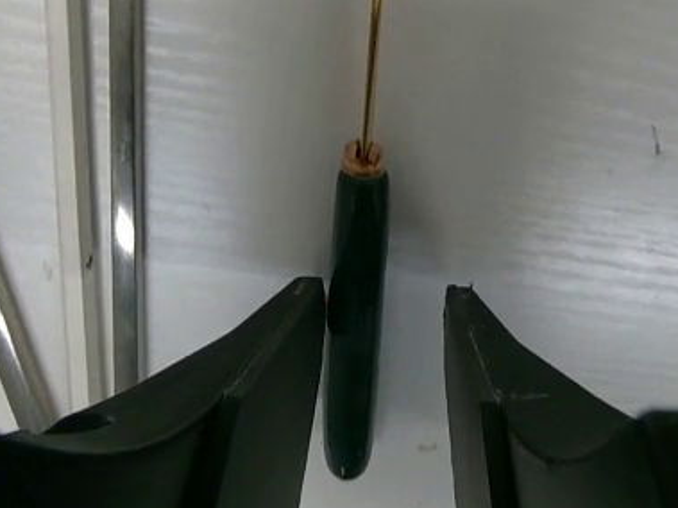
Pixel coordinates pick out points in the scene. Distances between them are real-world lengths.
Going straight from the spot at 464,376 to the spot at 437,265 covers 6 centimetres.
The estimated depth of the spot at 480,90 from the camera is 13 centimetres.
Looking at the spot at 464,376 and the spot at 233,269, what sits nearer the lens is the spot at 464,376.
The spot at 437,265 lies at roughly 16 centimetres from the camera.
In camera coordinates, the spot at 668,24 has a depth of 13 centimetres.
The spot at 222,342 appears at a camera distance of 11 centimetres.
